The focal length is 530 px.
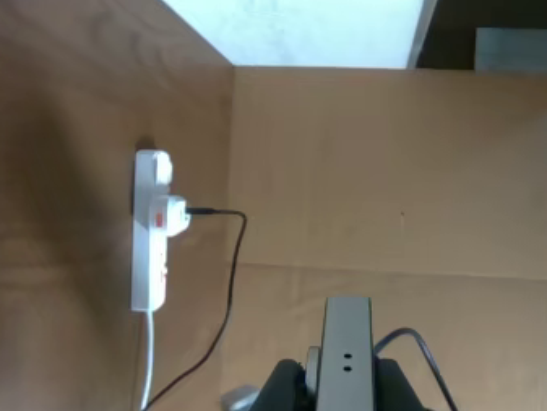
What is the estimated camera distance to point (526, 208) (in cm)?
98.1

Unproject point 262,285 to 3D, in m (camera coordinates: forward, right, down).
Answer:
(1.108, -0.020, 0.165)

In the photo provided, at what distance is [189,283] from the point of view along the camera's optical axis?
35.62 inches

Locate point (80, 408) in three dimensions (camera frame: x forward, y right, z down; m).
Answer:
(0.592, -0.203, 0.216)

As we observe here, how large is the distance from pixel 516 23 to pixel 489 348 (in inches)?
24.68

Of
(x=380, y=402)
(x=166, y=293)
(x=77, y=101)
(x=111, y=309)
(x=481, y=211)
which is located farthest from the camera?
(x=481, y=211)

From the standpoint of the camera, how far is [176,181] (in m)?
0.83

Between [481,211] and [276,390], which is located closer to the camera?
[276,390]

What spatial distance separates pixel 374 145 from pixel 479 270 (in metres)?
0.33

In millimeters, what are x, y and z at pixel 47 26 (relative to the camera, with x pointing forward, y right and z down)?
(505, -203, -163)

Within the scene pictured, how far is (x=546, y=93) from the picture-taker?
966 millimetres

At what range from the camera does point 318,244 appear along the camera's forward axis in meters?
1.08

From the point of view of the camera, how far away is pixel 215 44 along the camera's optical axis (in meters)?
0.97

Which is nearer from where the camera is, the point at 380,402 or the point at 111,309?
the point at 380,402

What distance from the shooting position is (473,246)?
39.77 inches

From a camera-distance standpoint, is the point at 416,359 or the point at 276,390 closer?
the point at 276,390

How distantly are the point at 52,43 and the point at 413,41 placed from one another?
1.857ft

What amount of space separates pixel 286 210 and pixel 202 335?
29.7cm

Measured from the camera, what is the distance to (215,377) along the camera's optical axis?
110.1 cm

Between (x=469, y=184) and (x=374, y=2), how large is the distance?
0.47 m

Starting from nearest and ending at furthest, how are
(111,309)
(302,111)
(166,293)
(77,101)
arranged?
(77,101) → (111,309) → (166,293) → (302,111)

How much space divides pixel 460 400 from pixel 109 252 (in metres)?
0.75

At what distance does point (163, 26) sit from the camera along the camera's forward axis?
29.83 inches
